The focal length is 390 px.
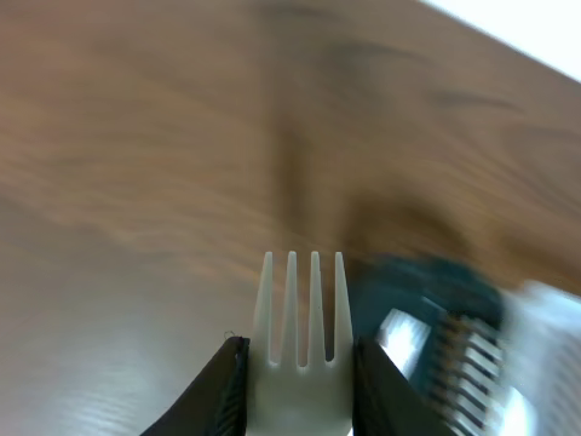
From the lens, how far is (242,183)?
36.4 centimetres

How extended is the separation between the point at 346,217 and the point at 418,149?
108 mm

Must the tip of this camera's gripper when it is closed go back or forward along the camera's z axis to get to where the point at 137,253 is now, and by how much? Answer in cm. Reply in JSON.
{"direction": "forward", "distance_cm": 24.3}

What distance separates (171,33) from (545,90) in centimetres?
41.8

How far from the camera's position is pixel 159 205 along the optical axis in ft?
1.14

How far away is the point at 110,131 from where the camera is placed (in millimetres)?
346

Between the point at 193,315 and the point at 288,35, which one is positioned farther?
the point at 288,35

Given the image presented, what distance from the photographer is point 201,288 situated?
1.132 ft

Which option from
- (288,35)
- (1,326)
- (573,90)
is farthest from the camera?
(573,90)

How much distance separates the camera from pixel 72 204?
0.33 meters

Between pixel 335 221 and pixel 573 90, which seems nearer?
pixel 335 221

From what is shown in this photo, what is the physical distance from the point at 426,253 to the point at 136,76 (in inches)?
12.74

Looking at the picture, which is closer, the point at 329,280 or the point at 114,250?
the point at 114,250

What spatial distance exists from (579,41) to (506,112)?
0.309 feet

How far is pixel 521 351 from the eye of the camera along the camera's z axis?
0.39 meters

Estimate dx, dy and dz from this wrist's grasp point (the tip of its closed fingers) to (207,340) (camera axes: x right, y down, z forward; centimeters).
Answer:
(-7.2, 7.2, 24.5)

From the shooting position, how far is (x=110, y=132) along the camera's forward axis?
1.136 ft

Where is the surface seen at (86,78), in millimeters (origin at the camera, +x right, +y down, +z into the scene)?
(-181, -124, 348)

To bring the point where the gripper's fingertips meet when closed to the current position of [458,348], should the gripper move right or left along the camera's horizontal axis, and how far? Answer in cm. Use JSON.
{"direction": "right", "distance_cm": 14.1}

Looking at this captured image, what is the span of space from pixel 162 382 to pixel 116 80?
0.27 m

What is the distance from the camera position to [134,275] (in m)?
0.34

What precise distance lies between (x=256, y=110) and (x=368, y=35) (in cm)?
15.0

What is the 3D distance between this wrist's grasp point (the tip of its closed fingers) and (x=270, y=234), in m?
0.27

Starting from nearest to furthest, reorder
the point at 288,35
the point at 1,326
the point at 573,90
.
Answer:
the point at 1,326, the point at 288,35, the point at 573,90

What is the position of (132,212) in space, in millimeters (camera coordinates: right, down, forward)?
(-137, -5, 341)

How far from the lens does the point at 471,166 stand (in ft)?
1.37

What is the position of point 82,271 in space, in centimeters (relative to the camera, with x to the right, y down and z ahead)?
(-17.3, 4.5, 32.7)
